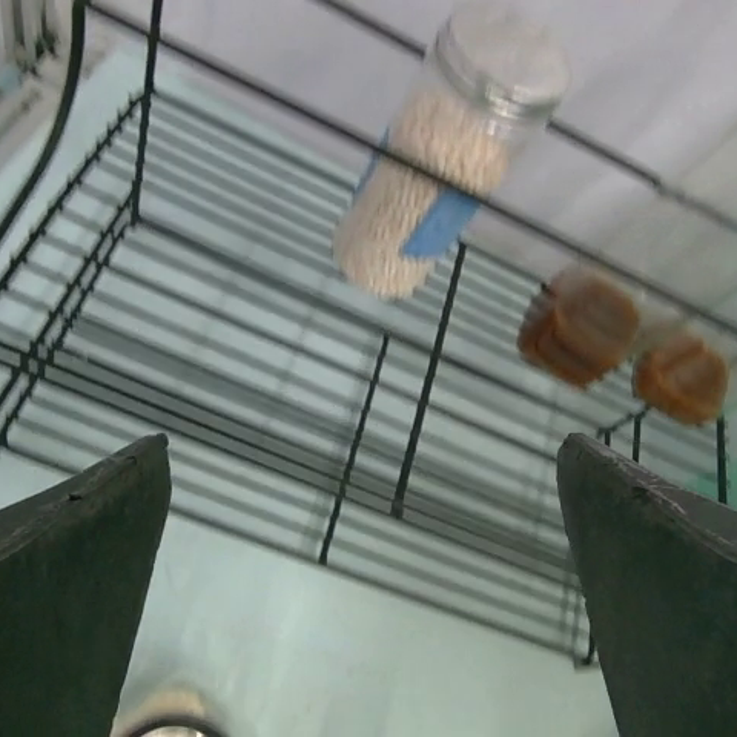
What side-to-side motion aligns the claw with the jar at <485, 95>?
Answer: Should be 4.9 centimeters right.
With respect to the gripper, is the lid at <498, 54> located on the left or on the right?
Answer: Right, judging by the image.
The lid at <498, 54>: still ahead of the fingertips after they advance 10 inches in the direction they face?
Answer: No
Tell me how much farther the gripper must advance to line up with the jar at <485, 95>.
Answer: Around 17.6 centimeters forward.
